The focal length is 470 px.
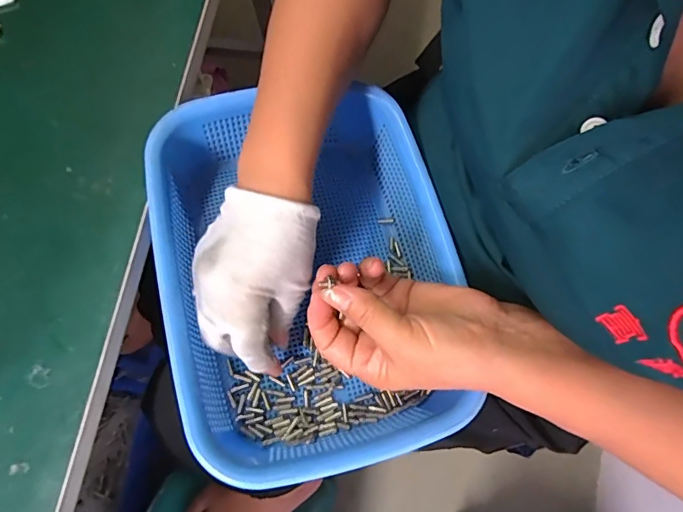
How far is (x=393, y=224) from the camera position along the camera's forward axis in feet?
1.397

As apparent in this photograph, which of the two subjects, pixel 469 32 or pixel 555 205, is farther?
pixel 469 32

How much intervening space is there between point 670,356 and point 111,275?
1.117 feet

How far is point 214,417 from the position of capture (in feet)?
1.175

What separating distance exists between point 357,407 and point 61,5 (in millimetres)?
421

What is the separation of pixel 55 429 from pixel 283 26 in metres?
0.314

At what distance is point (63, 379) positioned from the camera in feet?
1.068

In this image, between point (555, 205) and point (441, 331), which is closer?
point (555, 205)

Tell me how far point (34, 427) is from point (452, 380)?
0.278 m

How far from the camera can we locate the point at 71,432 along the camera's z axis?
316 millimetres

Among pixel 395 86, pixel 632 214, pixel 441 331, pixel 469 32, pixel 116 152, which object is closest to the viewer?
pixel 632 214

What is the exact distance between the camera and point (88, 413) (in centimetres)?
31.8

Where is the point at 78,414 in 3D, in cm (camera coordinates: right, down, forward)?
(-17.7, 10.7, 31.8)

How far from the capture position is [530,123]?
0.216 m

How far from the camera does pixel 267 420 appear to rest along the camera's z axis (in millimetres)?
361

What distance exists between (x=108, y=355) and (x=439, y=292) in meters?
0.234

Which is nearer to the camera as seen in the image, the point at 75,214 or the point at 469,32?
the point at 469,32

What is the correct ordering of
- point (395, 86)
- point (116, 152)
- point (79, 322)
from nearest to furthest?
point (79, 322)
point (116, 152)
point (395, 86)

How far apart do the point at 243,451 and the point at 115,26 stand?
360 mm

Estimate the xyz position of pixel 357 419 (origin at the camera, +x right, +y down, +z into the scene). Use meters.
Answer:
(0.012, 0.127, 0.367)

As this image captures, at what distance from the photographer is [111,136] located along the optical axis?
1.232ft

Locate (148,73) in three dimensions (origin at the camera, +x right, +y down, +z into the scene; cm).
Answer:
(-15.7, -14.8, 38.3)

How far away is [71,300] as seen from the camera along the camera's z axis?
34.0cm
